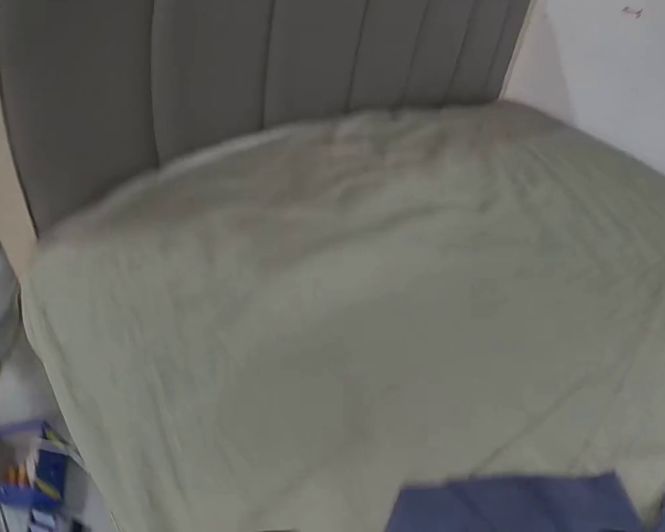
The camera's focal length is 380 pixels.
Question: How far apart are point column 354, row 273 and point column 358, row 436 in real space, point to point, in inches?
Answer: Roughly 5.4 inches in a straight line.

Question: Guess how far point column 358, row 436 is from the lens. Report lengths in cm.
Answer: Approximately 19.2 centimeters.

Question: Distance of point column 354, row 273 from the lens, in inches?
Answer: Around 11.8 inches.

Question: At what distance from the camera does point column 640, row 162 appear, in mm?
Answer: Somewhere near 764 millimeters.

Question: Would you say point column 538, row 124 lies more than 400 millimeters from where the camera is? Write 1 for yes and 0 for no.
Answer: 1

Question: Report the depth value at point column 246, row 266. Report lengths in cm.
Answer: 30.5 centimeters from the camera.

